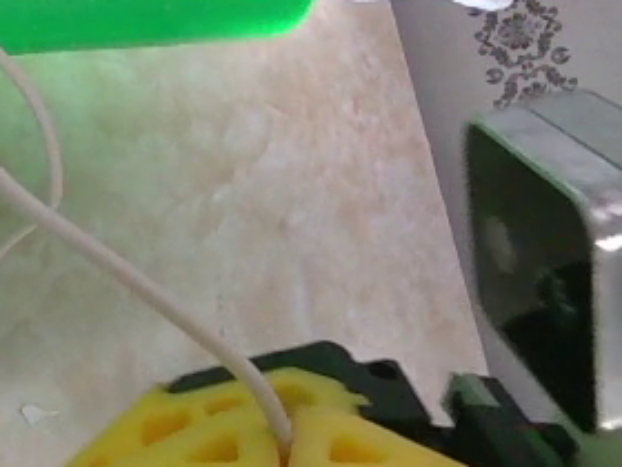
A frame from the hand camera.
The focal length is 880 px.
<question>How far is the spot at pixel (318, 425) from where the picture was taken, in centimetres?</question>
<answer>8.8 cm.</answer>
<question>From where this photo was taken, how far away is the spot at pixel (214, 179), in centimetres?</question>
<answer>41.3 cm.</answer>
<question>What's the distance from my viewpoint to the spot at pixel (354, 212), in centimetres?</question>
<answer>53.7 cm.</answer>
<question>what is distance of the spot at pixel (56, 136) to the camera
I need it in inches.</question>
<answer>12.8 in.</answer>
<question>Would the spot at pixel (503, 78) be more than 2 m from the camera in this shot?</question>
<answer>No.</answer>
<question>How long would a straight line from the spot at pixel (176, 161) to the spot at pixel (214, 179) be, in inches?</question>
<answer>1.1 in.</answer>
